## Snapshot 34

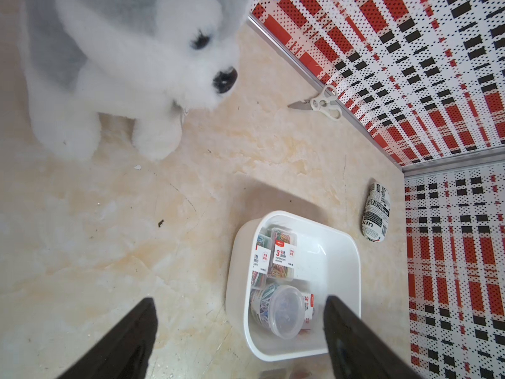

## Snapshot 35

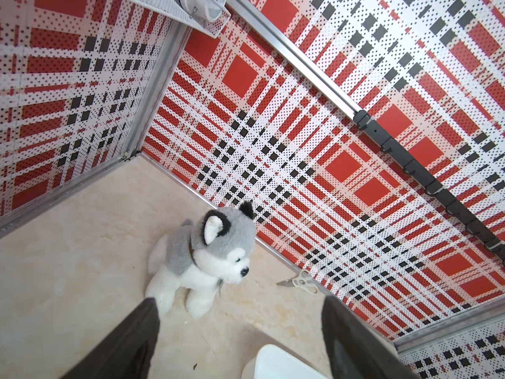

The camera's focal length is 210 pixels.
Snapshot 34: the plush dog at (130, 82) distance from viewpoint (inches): 4.8
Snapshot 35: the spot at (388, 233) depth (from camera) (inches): 27.7
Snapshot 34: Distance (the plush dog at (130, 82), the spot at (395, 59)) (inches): 22.6
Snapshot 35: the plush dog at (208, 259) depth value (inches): 12.9
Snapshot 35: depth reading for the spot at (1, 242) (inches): 11.9
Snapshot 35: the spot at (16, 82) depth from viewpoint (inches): 9.7
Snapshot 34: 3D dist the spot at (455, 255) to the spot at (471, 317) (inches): 6.0
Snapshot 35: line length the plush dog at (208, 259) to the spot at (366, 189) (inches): 20.3
